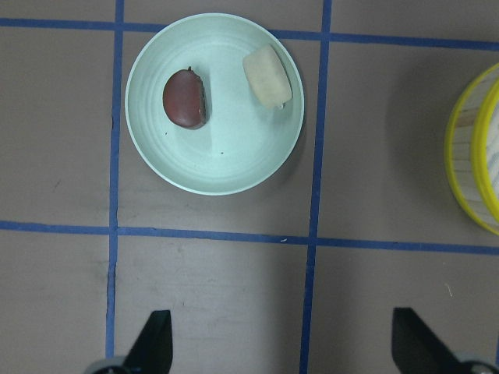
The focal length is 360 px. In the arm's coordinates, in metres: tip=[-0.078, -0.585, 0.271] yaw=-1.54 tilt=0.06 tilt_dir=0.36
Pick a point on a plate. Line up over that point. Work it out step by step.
Plate: pixel (224, 157)
Spot straight below the gripper: (266, 224)
Offset right in the picture ≈ -0.051 m
Offset up in the picture ≈ 0.081 m
Picture right, in the arm's axes = (cos(yaw), sin(yaw)) = (cos(-1.54), sin(-1.54)) = (0.031, -1.000)
Picture up, in the arm's axes = (-sin(yaw), cos(yaw)) = (1.000, 0.031)
Move = offset right · picture right + offset up · picture up = -0.051 · (0.031, -1.000) + 0.081 · (1.000, 0.031) = (0.079, 0.054) m
New position = tip + move = (-0.078, -0.585) + (0.079, 0.054) = (0.001, -0.531) m
Distance to move = √(0.079² + 0.054²) = 0.096 m
Already lined up (within 0.02 m)? 0.096 ≥ 0.02, so no
